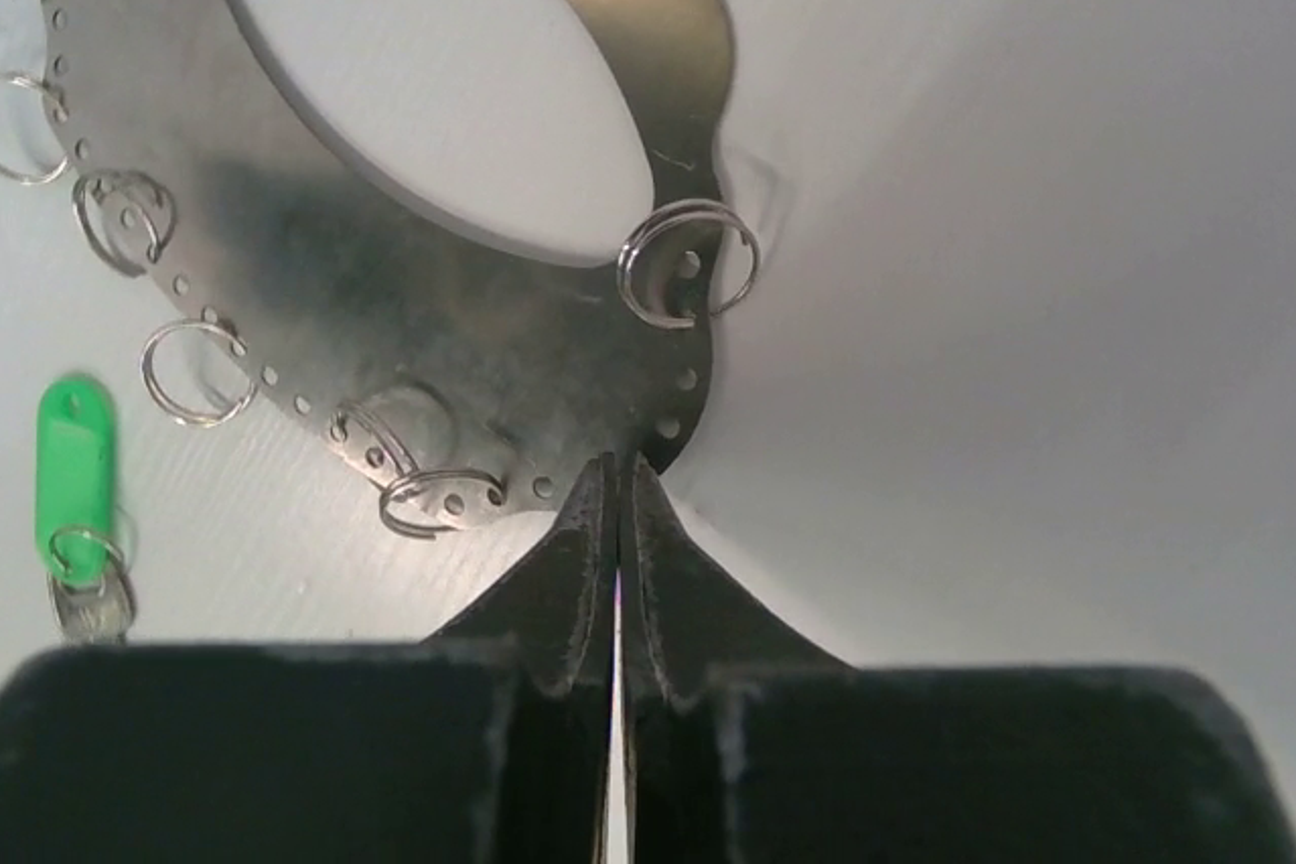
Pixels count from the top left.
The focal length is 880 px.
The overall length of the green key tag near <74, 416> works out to 0.052 metres.
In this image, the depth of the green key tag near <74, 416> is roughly 0.201 metres.
